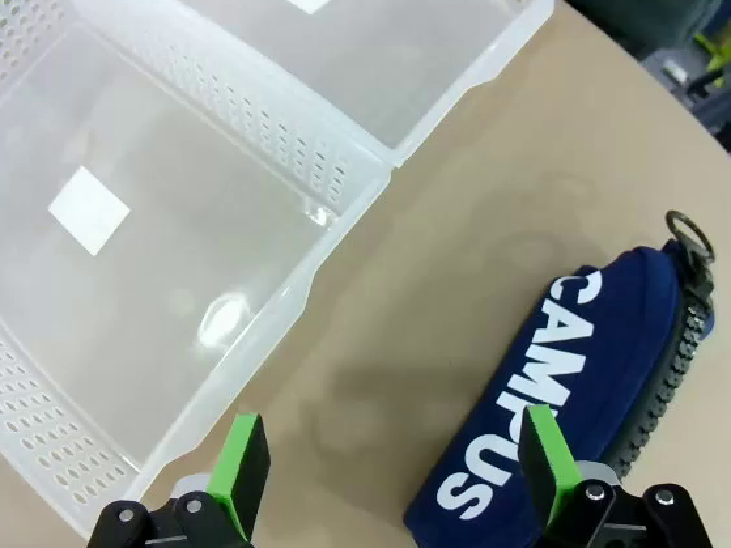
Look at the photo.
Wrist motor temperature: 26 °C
**Which is nearer in depth, the point at (151, 438) or the point at (627, 343)?**
The point at (627, 343).

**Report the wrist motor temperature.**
26 °C

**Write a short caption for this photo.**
A gripper with green-edged fingers hovers over a table holding a clear plastic container and a navy zippered pouch.

**is the pouch at (569, 381) more distant from the lens than the point at (239, 222)
True or false?**
False.

**camera to the basket walls at (296, 291) distance pls**
~18.6 cm.

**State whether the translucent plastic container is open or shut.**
Open

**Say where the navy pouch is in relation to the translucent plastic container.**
The navy pouch is on the table to the right of the translucent plastic container.

